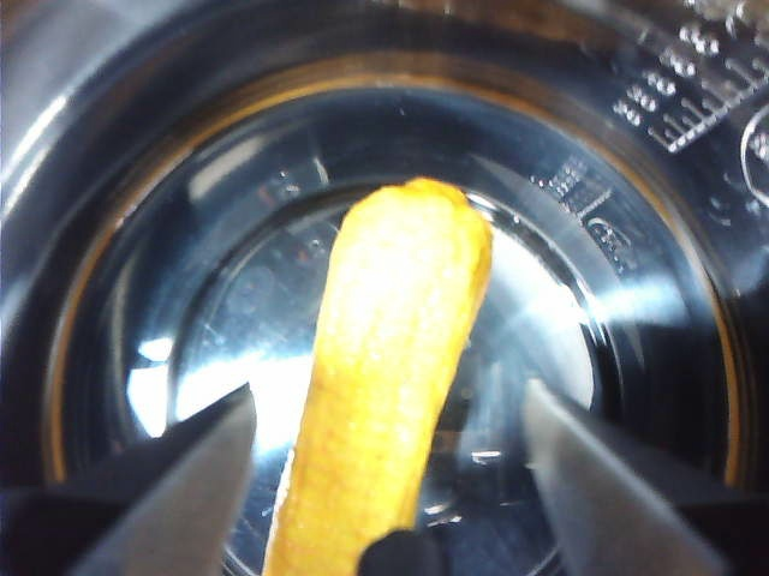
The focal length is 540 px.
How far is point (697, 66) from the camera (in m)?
0.12
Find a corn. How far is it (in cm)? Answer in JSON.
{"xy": [398, 397], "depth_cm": 11.7}
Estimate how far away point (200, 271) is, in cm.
16.6
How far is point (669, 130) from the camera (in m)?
0.13
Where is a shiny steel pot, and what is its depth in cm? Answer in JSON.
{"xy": [119, 144], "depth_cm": 12.8}
